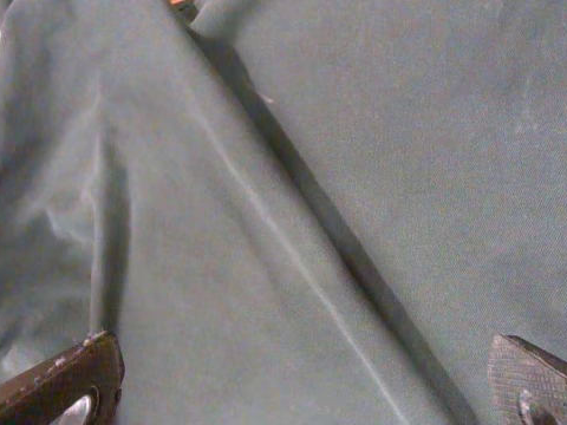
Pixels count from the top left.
> Which is farther out, the surface at (371, 329) or the surface at (549, 146)?
The surface at (371, 329).
> what is distance of the surface at (288, 281) to the camera
[cm]
23.1cm.
> Tell me the distance from the viewpoint to the surface at (19, 255). [cm]
36.2cm.
> From the camera's point of view, which is nearer: the surface at (15, 255) or the surface at (340, 176)?
The surface at (340, 176).
> Is the surface at (415, 331) less than 30cm from the camera? Yes or no?
Yes.
